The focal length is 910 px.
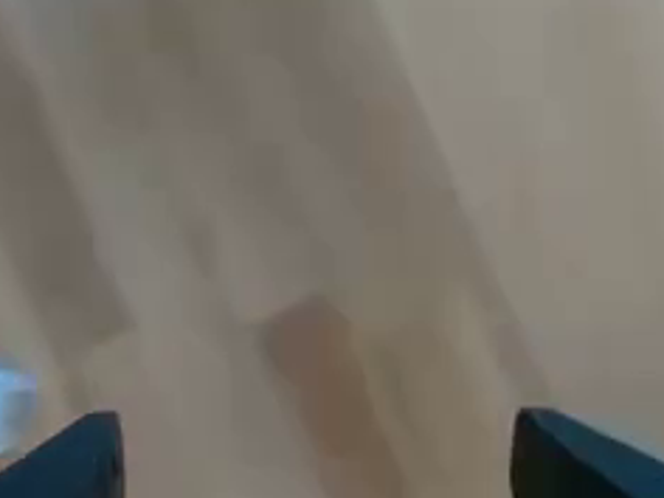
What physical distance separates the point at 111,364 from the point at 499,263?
20.6 centimetres

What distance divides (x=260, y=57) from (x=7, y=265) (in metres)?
0.146

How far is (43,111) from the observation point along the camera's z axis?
1.313 feet

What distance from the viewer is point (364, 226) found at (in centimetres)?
40.1

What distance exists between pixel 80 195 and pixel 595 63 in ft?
0.766

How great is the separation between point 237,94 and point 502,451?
193 mm

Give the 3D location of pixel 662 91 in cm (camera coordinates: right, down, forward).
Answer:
(8.6, -4.1, 25.1)

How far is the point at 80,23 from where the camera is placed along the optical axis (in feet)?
1.331

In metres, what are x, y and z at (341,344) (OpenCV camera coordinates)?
(0.003, 0.042, 0.394)

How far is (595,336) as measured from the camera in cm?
24.3

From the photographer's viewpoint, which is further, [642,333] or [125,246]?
[125,246]

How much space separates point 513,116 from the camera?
0.250 meters

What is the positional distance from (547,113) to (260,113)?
18.0cm

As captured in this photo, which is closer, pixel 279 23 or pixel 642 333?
pixel 642 333

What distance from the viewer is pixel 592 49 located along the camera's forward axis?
0.828 feet

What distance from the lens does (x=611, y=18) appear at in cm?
25.3

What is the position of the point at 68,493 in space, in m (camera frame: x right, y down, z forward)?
(-0.023, 0.022, 0.078)

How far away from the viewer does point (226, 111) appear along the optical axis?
0.404 meters

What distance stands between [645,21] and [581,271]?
69mm

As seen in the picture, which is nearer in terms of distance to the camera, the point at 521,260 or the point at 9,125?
the point at 521,260

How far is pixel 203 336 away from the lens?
1.285 feet
